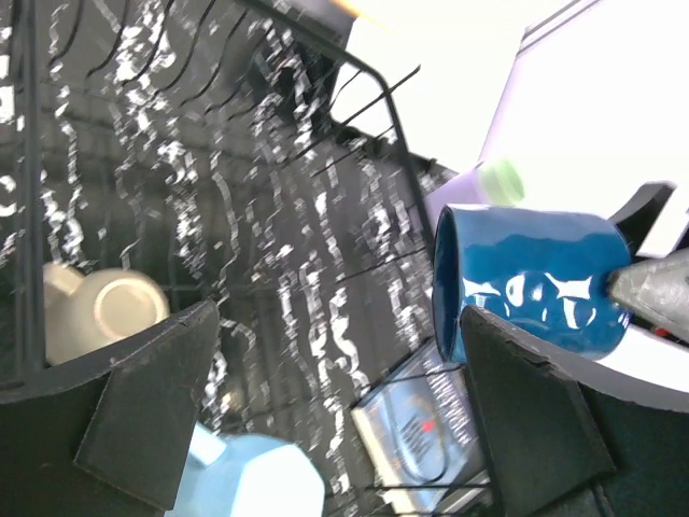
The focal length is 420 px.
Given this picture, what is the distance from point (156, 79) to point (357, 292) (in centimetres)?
32.3

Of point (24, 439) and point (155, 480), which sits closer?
point (24, 439)

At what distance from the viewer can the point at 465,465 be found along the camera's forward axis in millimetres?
538

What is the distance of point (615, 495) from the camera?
0.229ft

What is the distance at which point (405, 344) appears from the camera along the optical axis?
56.5 cm

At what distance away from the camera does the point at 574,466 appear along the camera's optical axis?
0.080 metres

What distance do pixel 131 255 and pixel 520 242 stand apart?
0.297m

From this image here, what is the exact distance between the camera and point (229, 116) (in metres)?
0.474

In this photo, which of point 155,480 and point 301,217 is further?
point 301,217

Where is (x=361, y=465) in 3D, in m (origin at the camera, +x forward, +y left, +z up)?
(0.443, -0.016, -0.216)

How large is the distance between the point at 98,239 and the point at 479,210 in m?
0.288

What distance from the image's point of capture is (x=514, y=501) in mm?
107

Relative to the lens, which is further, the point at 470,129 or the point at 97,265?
the point at 470,129

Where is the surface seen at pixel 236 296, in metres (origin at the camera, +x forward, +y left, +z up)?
(0.403, 0.105, -0.033)

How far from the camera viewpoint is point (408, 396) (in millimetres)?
510

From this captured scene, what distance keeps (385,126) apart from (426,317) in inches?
11.76

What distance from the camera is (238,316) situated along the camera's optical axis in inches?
15.64
